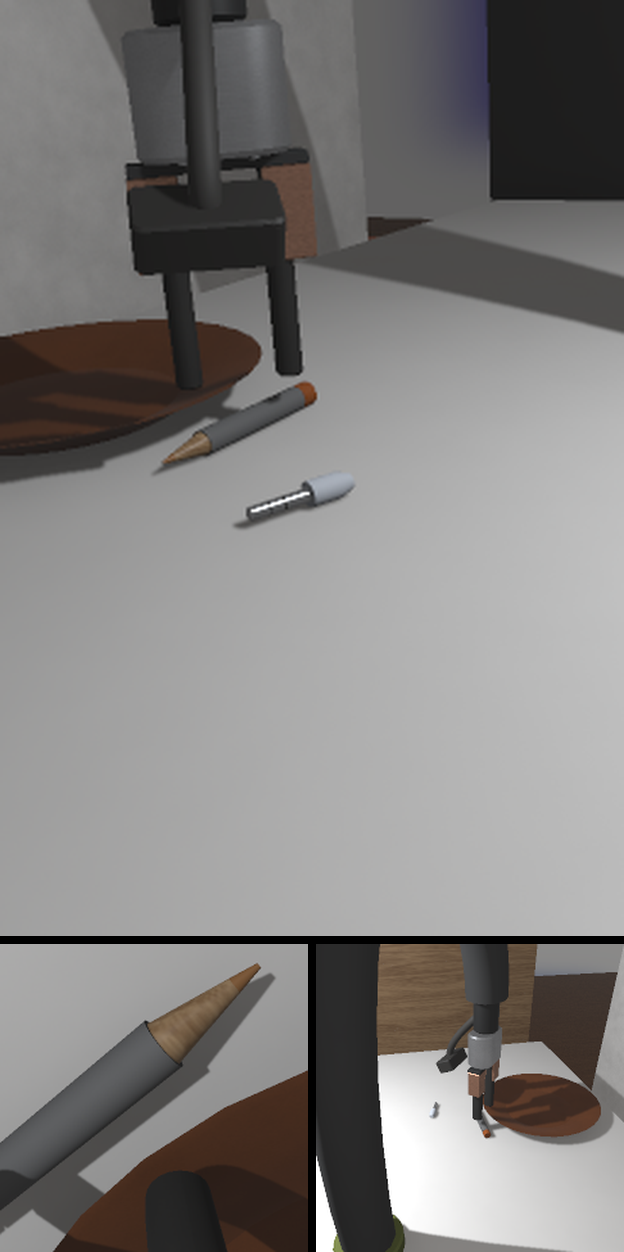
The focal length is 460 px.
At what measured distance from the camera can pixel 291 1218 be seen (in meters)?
0.143

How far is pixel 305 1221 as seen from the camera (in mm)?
144

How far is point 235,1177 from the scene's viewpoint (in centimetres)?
12.1

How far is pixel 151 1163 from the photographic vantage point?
10.5 cm

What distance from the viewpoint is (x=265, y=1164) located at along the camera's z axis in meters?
0.121

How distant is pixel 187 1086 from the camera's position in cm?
12.3
